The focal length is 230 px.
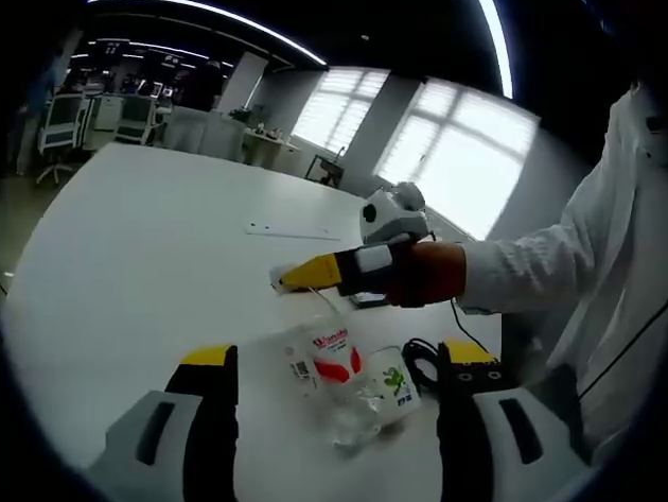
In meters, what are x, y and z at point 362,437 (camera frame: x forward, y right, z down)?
(0.168, 0.028, 0.190)

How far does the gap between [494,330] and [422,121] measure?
2810 millimetres

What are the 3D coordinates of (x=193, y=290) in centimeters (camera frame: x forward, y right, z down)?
(23.8, -17.7, 4.9)

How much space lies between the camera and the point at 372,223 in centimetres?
26.8

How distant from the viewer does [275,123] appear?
4593mm

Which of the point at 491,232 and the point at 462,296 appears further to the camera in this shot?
the point at 491,232

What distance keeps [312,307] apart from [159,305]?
216mm

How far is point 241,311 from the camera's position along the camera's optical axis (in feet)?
0.837

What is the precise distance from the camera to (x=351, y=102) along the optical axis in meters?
3.229

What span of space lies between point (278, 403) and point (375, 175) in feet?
10.038

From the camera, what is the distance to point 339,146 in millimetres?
3391

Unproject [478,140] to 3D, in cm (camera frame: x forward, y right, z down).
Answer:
(199.5, 170.5, -130.3)

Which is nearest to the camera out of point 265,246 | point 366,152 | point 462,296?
point 462,296

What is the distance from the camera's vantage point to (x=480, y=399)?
5.3cm

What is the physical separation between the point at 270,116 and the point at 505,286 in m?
5.957

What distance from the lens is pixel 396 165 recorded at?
2767 mm

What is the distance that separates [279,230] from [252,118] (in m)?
3.417

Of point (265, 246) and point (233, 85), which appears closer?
point (265, 246)

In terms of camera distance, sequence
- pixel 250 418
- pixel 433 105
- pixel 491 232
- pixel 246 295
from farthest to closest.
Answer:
pixel 433 105 > pixel 491 232 > pixel 246 295 > pixel 250 418

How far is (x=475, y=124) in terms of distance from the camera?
199.2 centimetres

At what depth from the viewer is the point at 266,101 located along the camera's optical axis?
4949 millimetres

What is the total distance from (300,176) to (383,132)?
1.704m

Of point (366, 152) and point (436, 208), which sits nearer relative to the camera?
point (436, 208)
